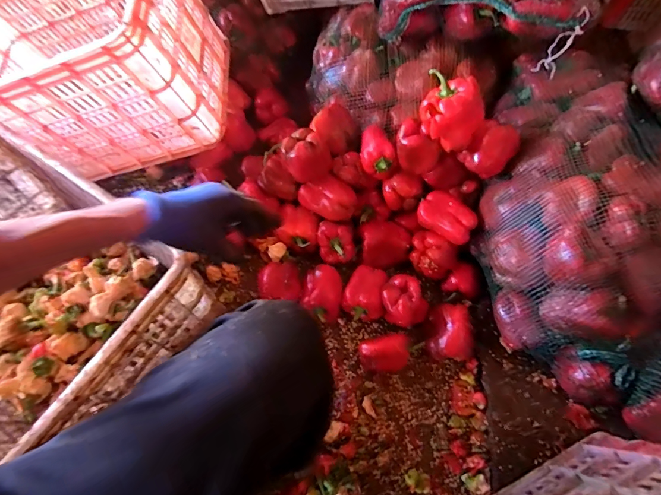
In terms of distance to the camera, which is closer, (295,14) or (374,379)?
(374,379)

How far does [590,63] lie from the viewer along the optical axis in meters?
0.847

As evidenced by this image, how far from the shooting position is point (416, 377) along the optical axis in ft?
2.520

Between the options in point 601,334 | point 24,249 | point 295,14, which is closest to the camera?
point 24,249

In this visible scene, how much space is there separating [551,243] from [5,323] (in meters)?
0.900

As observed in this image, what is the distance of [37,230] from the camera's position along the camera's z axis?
1.173 feet

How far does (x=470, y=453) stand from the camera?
2.278 feet

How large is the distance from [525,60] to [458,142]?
1.228ft

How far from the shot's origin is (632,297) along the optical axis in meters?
0.590

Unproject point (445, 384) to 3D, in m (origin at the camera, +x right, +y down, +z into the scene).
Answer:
(0.227, 0.270, 0.752)

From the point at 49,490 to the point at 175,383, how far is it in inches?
5.34

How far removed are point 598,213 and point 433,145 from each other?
0.967ft

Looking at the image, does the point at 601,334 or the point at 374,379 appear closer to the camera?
the point at 601,334

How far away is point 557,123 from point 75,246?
0.805 meters

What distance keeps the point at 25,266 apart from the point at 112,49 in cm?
42.4

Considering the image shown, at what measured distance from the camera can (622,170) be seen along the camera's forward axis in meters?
0.650

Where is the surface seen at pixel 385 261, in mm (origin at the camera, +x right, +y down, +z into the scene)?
(120, 30, 829)

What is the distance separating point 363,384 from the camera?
75.4cm

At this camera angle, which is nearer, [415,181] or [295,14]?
[415,181]

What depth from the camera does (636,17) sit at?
3.663ft

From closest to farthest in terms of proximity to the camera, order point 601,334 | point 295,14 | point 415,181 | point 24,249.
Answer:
point 24,249, point 601,334, point 415,181, point 295,14

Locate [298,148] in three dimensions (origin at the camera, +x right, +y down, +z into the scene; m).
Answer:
(-0.062, -0.194, 0.747)

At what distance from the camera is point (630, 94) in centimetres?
73.3
